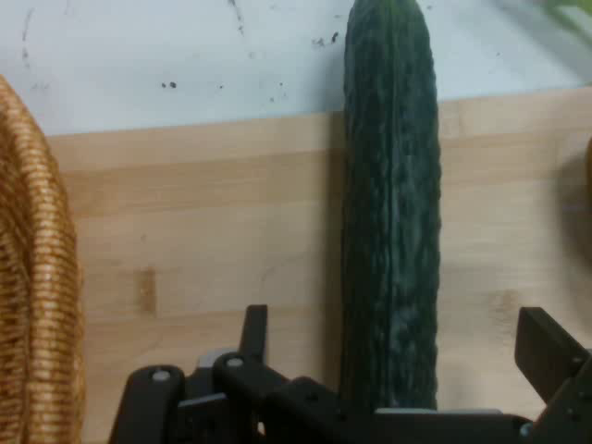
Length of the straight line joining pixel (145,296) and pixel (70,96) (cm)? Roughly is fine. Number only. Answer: 12
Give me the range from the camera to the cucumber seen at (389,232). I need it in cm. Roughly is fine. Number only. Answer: 20
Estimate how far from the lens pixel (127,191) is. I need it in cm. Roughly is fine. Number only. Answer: 27
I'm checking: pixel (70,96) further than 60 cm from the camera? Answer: No.
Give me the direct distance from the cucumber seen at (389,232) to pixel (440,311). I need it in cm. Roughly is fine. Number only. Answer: 7
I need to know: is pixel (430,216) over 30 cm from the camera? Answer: No.
